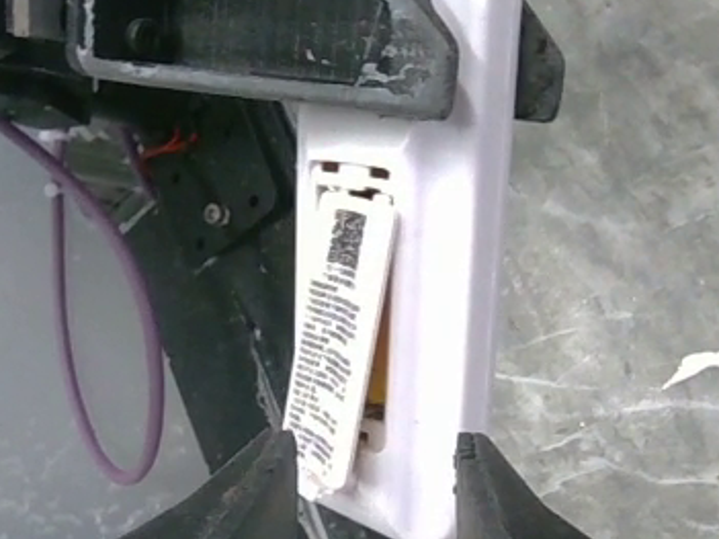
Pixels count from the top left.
hey which is further back, the surface at column 271, row 50 or the surface at column 666, row 74 -> The surface at column 666, row 74.
hey which is further back, the surface at column 123, row 60 or the surface at column 629, row 13 -> The surface at column 629, row 13.
hey which is further back, the surface at column 699, row 1 or the surface at column 447, row 136 -> The surface at column 699, row 1.
If you stretched a string from the surface at column 447, row 136 straight to the surface at column 629, row 13, how long would it be? Give it in centimeters. -> 22.6cm.
What is the direct line distance between the surface at column 271, row 50 and the surface at column 123, row 60? Give it in centimeters. -> 3.4cm.
How far is it from the surface at column 699, row 1 over to the surface at column 437, row 537? Give it in centimeters. -> 25.2cm.
depth from camera for the surface at column 437, row 537
Give it in centimeters. -> 17.2cm.
